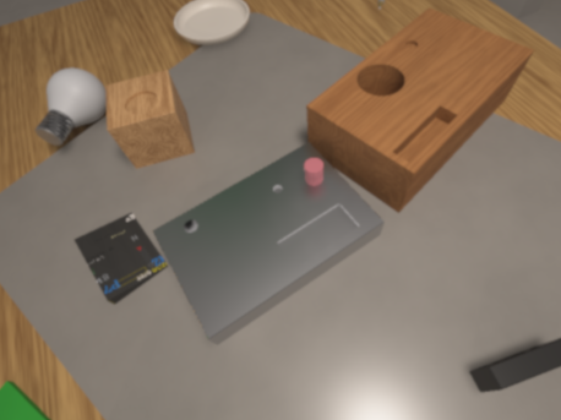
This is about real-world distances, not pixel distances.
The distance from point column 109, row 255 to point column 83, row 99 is 17 centimeters.
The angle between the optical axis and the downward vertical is 31 degrees.
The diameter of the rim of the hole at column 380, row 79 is 4 centimeters.
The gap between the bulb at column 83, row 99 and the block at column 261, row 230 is 16 centimeters.
